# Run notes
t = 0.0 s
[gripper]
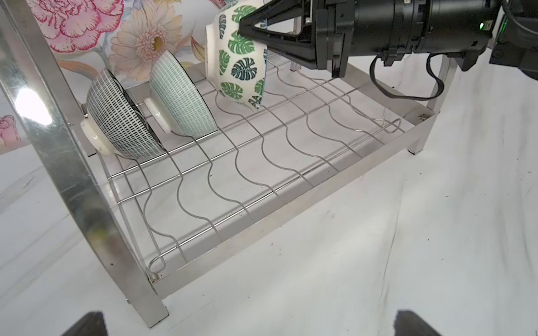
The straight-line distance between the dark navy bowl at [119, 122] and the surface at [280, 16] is 0.19 m.
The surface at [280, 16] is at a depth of 0.29 m.
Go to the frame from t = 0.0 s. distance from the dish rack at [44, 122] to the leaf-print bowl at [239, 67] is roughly 0.18 m
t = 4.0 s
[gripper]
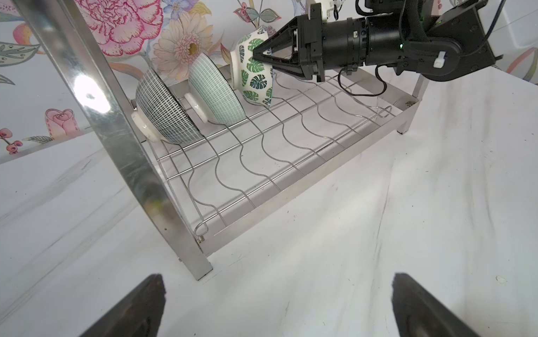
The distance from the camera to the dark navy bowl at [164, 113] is 0.30 m.
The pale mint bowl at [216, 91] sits 0.33 m from the camera.
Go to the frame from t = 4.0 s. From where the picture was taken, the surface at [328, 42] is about 0.29 m away.
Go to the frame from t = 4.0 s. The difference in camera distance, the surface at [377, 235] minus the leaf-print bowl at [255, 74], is -0.05 m.
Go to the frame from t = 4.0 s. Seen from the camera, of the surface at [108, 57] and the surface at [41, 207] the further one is the surface at [108, 57].
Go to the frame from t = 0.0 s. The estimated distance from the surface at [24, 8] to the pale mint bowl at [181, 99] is 0.18 m.
